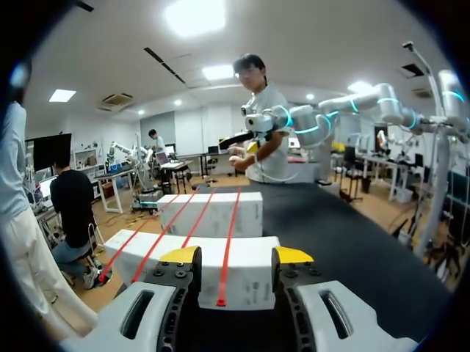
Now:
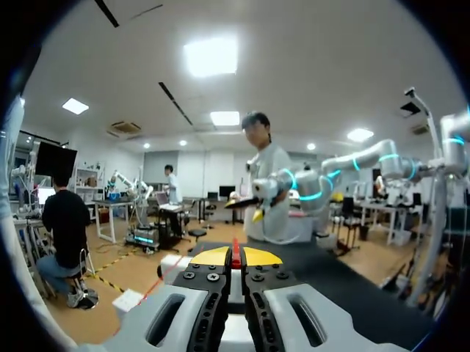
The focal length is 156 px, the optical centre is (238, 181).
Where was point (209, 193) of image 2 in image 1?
[210, 148]
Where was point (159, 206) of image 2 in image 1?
[160, 166]
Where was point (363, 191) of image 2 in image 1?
[365, 144]
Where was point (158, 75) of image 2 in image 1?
[142, 41]
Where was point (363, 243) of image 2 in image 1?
[365, 195]
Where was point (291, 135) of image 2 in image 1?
[289, 84]
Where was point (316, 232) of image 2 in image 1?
[319, 180]
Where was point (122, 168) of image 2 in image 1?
[119, 139]
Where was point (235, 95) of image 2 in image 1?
[226, 48]
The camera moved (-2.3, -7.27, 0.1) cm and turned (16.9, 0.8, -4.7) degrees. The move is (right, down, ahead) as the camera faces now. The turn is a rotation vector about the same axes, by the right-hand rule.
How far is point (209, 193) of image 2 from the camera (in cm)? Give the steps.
In image 1: (210, 148)
Lens distortion: small
Without the rotation = (210, 148) rotated by (-16.9, -0.8, 4.7) degrees = (209, 192)
Disparity in y = 192 - 193 = -1 px, too small to triangulate
Depth ≈ 473.6 cm
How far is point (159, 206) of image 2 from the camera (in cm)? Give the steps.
In image 1: (160, 166)
Lens distortion: too large to triangulate
Depth ≈ 222.8 cm
